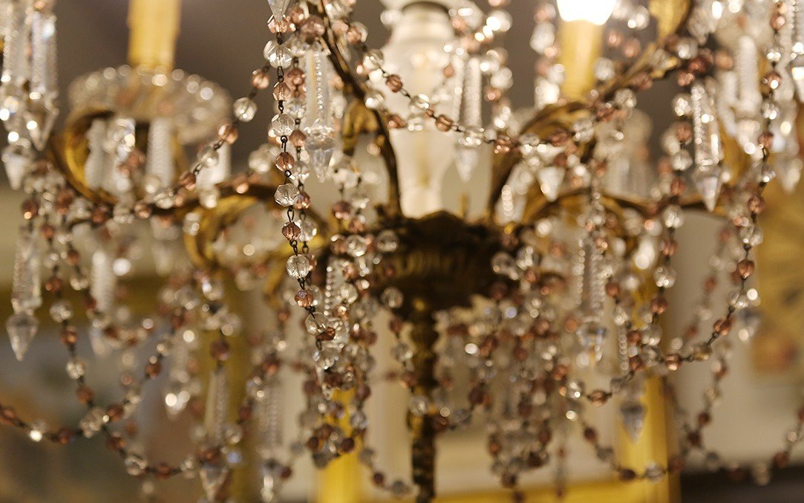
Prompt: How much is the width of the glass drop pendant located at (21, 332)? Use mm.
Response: approx. 16 mm

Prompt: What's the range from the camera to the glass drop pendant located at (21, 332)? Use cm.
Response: approx. 83.7 cm

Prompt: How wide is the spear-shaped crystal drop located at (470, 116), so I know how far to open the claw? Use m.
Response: approx. 0.013 m

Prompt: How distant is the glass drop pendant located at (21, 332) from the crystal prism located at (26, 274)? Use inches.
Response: approx. 1.3 in

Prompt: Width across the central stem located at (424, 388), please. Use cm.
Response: approx. 1.7 cm

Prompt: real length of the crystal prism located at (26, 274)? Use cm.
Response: approx. 4.6 cm

